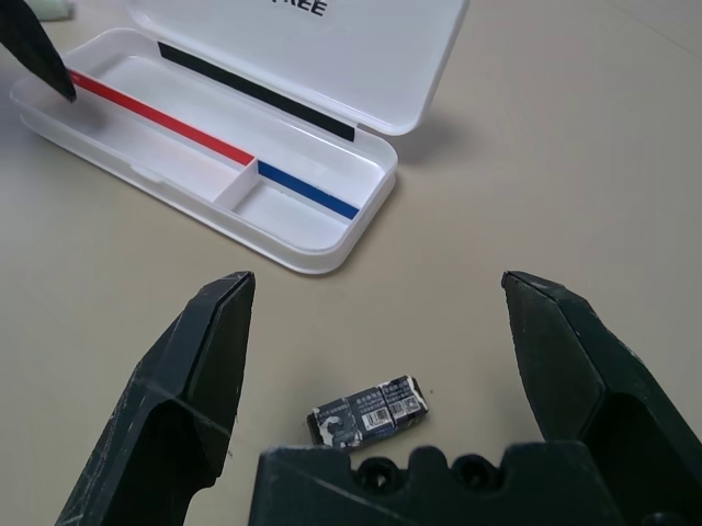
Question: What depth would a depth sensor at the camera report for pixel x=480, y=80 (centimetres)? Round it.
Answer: 29

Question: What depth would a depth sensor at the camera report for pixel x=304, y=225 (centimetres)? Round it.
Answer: 21

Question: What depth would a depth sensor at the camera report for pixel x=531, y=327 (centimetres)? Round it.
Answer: 11

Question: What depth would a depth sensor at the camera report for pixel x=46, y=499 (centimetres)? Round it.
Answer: 14

